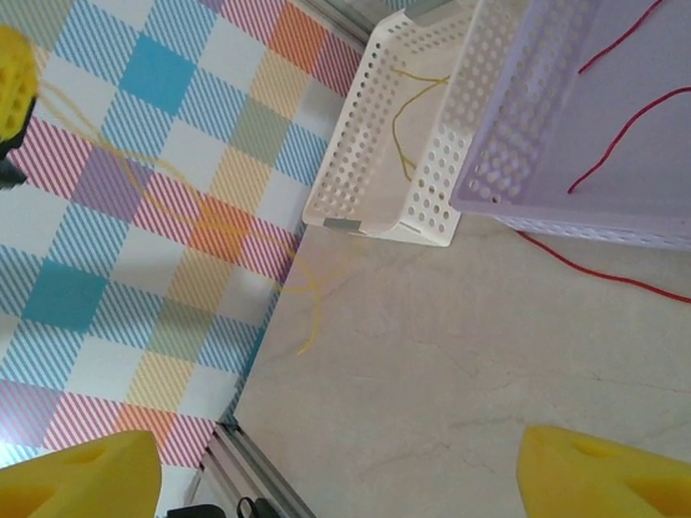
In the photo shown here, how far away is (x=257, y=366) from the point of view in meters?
0.781

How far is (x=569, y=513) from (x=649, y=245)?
1.113 ft

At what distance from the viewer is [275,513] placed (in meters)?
0.592

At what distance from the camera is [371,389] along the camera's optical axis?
1.798ft

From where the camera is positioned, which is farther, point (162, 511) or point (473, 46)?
point (162, 511)

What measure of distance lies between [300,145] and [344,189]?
0.217 meters

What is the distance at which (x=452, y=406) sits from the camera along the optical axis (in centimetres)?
45.4

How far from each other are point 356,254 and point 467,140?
0.222 m

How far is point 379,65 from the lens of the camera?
0.682m

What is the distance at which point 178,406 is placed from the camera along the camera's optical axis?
2.570 ft

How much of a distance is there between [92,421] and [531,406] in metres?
0.631

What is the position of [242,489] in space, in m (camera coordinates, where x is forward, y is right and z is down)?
(0.683, -0.147, 0.329)

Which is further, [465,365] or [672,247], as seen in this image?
[465,365]

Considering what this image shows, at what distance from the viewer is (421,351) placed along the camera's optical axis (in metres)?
0.509

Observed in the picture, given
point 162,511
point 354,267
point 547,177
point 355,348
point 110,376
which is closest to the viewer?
point 547,177

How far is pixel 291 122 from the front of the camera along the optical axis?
837 millimetres

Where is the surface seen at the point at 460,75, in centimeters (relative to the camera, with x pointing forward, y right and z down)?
(49.9, 11.5, -18.5)
